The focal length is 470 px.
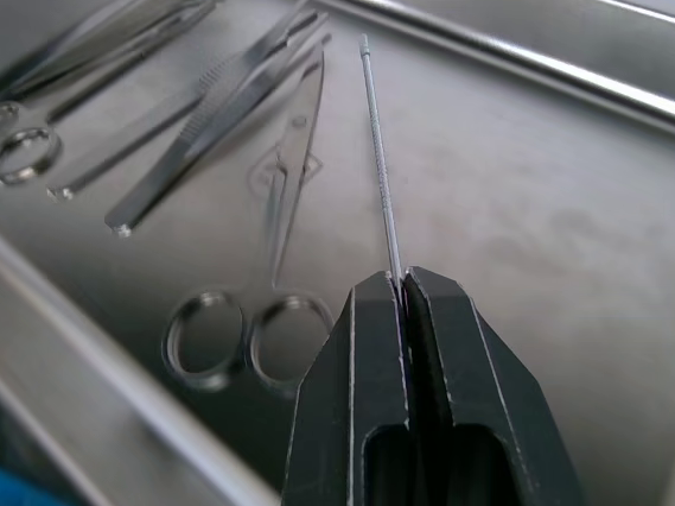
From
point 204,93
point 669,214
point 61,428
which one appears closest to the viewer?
point 61,428

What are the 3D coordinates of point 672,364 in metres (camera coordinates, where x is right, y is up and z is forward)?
(0.077, -0.026, 0.103)

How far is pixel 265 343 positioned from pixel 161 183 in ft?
0.216

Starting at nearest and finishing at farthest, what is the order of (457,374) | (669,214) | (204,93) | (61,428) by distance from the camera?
1. (457,374)
2. (61,428)
3. (669,214)
4. (204,93)

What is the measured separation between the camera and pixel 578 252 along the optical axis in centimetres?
12.3

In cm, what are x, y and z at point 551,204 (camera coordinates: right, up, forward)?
(6.2, 1.4, 13.3)

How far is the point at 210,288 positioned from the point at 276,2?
0.146 m

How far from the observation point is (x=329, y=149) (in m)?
0.150

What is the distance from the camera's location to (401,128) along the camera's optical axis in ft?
0.505

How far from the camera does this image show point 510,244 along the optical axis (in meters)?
0.126

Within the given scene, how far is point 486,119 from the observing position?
0.155 meters

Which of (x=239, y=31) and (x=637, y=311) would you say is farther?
(x=239, y=31)

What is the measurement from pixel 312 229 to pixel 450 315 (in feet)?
0.216

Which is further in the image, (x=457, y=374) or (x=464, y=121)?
(x=464, y=121)

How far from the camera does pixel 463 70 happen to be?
0.554 ft

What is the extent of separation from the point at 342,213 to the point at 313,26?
0.329ft

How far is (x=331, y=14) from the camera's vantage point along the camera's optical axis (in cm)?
19.5

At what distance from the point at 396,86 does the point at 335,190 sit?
0.054 metres

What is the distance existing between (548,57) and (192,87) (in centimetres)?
13.1

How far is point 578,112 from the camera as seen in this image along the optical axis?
154mm

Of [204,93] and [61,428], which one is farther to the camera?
[204,93]

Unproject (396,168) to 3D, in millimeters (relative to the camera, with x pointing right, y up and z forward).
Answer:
(18, 26, 144)

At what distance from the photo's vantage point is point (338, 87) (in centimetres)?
16.8
